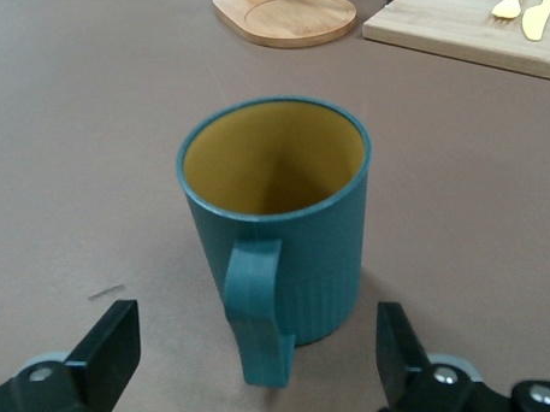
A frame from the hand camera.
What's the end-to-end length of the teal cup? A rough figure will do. Around 120 millimeters.
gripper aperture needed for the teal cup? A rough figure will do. Around 71 millimeters.
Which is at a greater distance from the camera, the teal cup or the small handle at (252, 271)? The teal cup.
